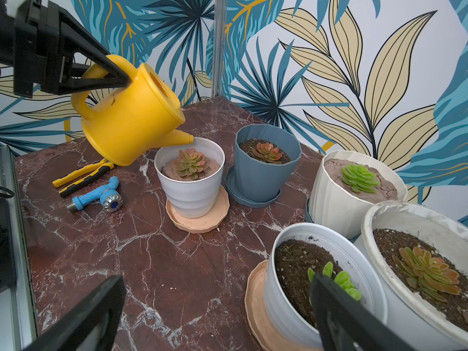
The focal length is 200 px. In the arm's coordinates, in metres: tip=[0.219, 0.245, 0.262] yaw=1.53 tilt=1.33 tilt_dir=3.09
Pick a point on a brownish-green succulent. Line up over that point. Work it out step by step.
Brownish-green succulent: pixel (191, 165)
Spot straight below the gripper: below the image
Error right in the image ≈ -0.041 m
Error up in the image ≈ 0.244 m
Image right, in the arm's axes = (cos(yaw), sin(yaw)) = (cos(1.53), sin(1.53)) = (0.041, 0.999)
Image up, in the arm's axes = (-sin(yaw), cos(yaw)) = (-0.999, 0.041)
Move = error right × image right + error up × image up = -0.041 × (0.041, 0.999) + 0.244 × (-0.999, 0.041) = (-0.245, -0.031) m
Goal = tip + move = (0.219, 0.245) + (-0.245, -0.031) = (-0.026, 0.214) m
Length of the move = √((-0.245)² + (-0.031)²) = 0.247 m
Lined up already (within 0.02 m)? 0.247 ≥ 0.02, so no
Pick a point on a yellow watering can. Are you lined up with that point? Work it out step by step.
Yellow watering can: pixel (132, 121)
Spot straight below the gripper: below the image
Error right in the image ≈ -0.115 m
Error up in the image ≈ 0.204 m
Image right, in the arm's axes = (cos(yaw), sin(yaw)) = (cos(1.53), sin(1.53)) = (0.041, 0.999)
Image up, in the arm's axes = (-sin(yaw), cos(yaw)) = (-0.999, 0.041)
Move = error right × image right + error up × image up = -0.115 × (0.041, 0.999) + 0.204 × (-0.999, 0.041) = (-0.209, -0.107) m
Goal = tip + move = (0.219, 0.245) + (-0.209, -0.107) = (0.010, 0.138) m
Length of the move = √((-0.209)² + (-0.107)²) = 0.235 m
Lined up (within 0.02 m)? 0.235 ≥ 0.02, so no
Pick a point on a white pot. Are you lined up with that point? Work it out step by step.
White pot: pixel (287, 319)
Spot straight below the gripper: below the image
Error right in the image ≈ 0.090 m
Error up in the image ≈ 0.030 m
Image right, in the arm's axes = (cos(yaw), sin(yaw)) = (cos(1.53), sin(1.53)) = (0.041, 0.999)
Image up, in the arm's axes = (-sin(yaw), cos(yaw)) = (-0.999, 0.041)
Move = error right × image right + error up × image up = 0.090 × (0.041, 0.999) + 0.030 × (-0.999, 0.041) = (-0.026, 0.091) m
Goal = tip + move = (0.219, 0.245) + (-0.026, 0.091) = (0.193, 0.336) m
Length of the move = √((-0.026)² + 0.091²) = 0.095 m
Lined up (within 0.02 m)? 0.095 ≥ 0.02, so no
